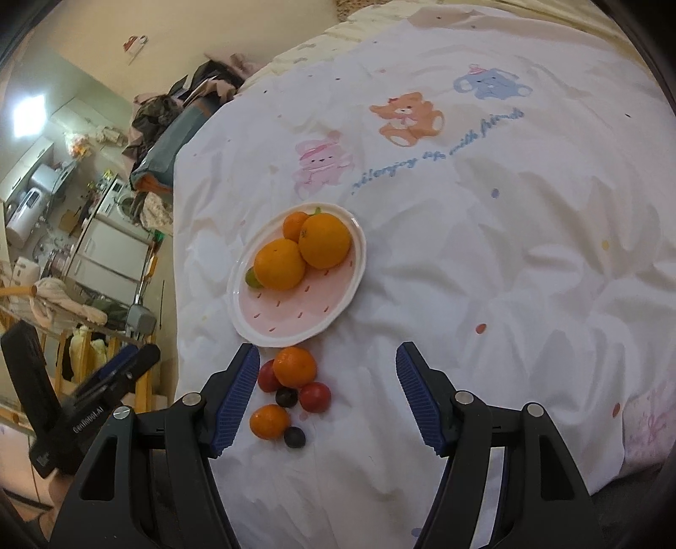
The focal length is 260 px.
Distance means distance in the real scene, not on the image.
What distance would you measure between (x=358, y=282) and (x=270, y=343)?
11.5cm

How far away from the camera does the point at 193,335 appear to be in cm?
36.5

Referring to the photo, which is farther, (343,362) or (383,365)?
(343,362)

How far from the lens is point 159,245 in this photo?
2.229 meters

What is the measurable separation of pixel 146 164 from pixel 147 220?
0.412 meters

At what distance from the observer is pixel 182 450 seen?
0.052 metres

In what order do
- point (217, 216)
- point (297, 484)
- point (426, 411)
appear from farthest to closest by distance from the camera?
point (217, 216)
point (297, 484)
point (426, 411)

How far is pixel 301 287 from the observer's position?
322 mm

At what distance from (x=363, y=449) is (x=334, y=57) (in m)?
0.917

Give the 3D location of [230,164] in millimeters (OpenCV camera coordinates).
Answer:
(-229, -273, 536)

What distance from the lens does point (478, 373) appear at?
0.168m

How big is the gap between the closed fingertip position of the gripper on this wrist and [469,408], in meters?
0.076

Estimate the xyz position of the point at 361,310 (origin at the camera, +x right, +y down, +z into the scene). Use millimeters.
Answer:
(34, 29, 260)

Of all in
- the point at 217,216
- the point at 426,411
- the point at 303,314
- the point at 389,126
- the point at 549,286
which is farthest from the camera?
the point at 217,216

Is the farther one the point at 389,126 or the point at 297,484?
the point at 389,126

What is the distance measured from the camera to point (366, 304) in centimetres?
25.9

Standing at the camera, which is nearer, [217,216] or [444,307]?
[444,307]

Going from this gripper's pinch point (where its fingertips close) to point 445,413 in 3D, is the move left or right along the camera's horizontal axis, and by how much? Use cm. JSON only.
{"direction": "right", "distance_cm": 3.6}

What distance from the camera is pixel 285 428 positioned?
23.3 centimetres

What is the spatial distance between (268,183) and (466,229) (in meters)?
0.342

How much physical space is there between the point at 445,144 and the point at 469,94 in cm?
11.6

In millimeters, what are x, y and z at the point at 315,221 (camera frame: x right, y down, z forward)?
(-14, -66, 283)

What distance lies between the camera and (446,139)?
27.5cm

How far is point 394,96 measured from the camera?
13.99 inches

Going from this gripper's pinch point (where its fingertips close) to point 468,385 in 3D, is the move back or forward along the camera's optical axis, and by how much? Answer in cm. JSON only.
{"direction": "forward", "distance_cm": 3.8}

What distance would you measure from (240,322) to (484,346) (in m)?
0.270

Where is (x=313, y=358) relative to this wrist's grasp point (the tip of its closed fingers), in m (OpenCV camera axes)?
(-0.016, 0.042, 0.127)
